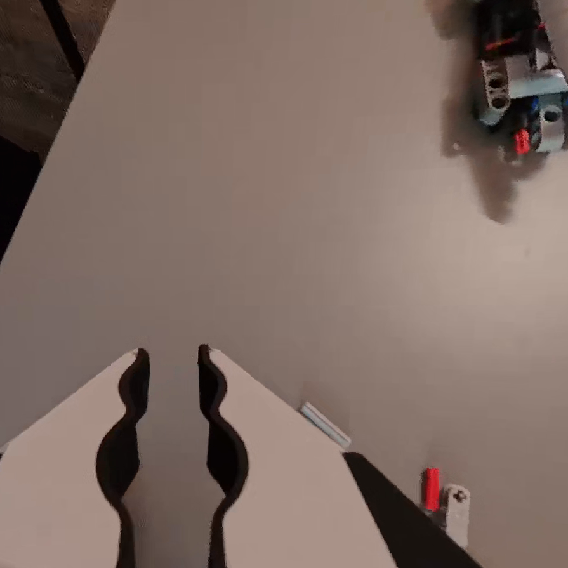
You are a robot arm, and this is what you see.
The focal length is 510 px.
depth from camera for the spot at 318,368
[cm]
21.3 cm.
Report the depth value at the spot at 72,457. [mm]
81 mm.
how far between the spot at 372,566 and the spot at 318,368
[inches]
5.6 in.
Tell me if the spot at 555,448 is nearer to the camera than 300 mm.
Yes.
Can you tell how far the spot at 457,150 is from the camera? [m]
0.243 m.
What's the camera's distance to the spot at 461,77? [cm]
25.2 cm.
